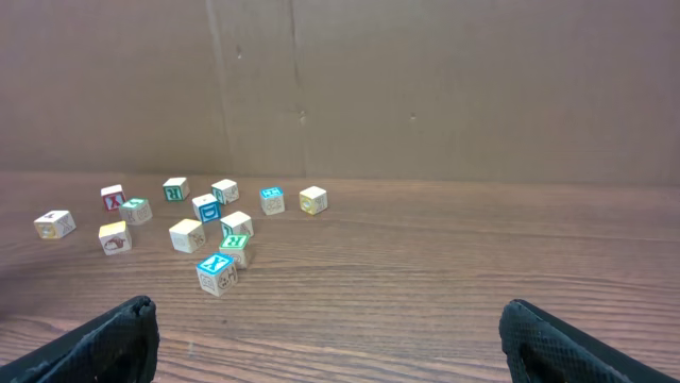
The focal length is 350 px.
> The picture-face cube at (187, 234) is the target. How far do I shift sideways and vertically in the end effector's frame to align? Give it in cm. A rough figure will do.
left: 19 and down: 16
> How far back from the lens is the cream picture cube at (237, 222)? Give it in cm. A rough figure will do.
45
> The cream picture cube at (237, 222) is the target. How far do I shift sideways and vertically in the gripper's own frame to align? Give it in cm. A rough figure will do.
left: 13 and down: 16
